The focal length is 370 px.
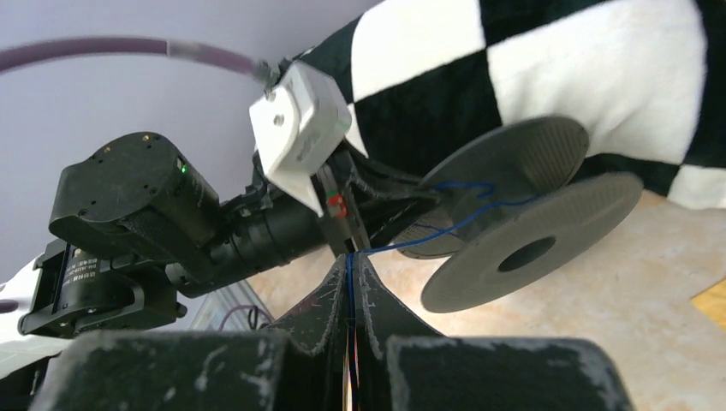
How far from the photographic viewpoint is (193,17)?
60.0 cm

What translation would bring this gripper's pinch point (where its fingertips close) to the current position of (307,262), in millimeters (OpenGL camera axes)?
(-99, -80, -537)

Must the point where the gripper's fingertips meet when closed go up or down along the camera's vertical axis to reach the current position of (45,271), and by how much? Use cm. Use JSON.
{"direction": "down", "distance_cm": 2.3}

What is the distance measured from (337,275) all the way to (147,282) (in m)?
0.181

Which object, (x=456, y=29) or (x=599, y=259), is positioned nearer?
(x=456, y=29)

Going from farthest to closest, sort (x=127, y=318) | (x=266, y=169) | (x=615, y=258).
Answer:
1. (x=615, y=258)
2. (x=127, y=318)
3. (x=266, y=169)

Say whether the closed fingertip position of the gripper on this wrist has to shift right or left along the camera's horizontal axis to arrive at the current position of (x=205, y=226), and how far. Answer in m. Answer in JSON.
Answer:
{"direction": "left", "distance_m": 0.093}

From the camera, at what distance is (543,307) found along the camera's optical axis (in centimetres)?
42.5

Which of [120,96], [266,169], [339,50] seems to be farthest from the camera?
[120,96]

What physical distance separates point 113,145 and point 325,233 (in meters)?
0.128

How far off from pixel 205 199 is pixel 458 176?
18.4cm

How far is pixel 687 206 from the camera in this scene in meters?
0.340

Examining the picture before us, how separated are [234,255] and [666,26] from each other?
0.356 metres

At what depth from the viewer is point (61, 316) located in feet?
0.730

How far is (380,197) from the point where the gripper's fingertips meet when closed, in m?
0.102

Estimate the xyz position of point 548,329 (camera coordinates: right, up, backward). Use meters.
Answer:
(0.209, -0.137, -0.415)

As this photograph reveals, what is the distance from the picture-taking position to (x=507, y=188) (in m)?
0.303

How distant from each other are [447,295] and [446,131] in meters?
0.165

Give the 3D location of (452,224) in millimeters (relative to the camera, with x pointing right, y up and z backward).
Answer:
(79, -15, -329)

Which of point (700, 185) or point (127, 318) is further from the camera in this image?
point (700, 185)

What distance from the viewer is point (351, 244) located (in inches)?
9.89

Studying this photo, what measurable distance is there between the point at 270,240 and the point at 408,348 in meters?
0.220

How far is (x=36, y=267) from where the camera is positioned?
0.259m

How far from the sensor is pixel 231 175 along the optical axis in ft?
2.490

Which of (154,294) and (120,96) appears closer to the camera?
(154,294)

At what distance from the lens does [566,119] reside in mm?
280

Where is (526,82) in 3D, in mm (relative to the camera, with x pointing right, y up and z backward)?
(146, 112, -329)
